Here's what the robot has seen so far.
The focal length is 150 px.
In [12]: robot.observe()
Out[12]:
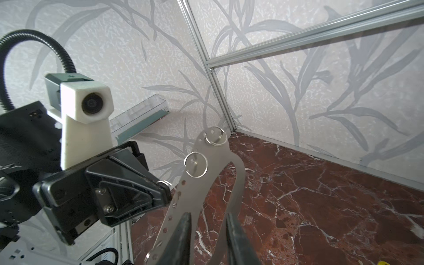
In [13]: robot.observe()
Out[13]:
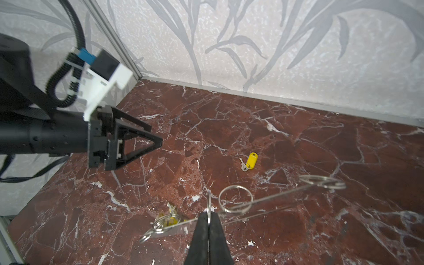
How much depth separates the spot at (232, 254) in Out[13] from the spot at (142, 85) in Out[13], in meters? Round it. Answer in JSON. {"estimate_m": 0.43}
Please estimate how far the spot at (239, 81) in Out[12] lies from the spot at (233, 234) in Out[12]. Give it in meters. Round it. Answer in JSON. {"estimate_m": 0.70}
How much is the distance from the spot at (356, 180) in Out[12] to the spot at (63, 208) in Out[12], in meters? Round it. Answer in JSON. {"estimate_m": 0.64}
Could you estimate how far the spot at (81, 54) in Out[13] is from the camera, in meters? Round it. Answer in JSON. {"estimate_m": 0.19}
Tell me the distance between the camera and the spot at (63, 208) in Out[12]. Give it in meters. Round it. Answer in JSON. {"estimate_m": 0.13}
